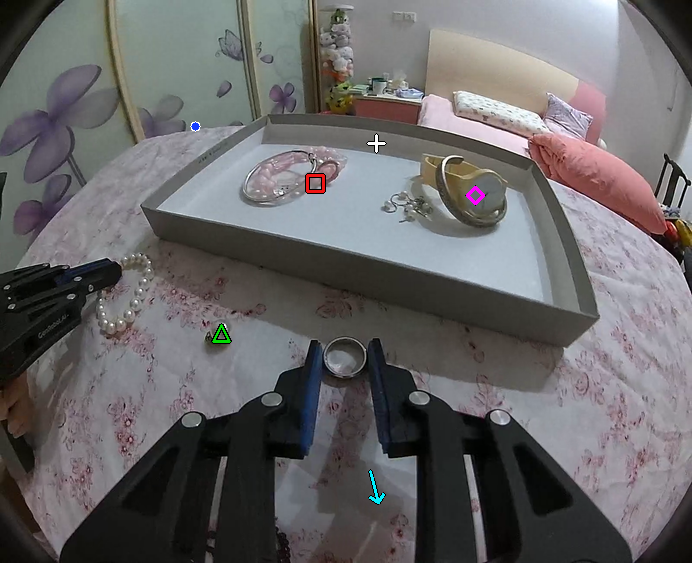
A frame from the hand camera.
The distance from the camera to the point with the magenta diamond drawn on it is 17.5 cm.
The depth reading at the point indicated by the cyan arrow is 8.4 cm.
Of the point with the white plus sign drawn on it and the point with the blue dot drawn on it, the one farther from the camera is the point with the blue dot drawn on it.
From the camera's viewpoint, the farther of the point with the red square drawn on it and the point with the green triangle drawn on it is the point with the red square drawn on it.
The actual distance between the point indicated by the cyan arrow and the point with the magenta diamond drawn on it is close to 20.0 cm.
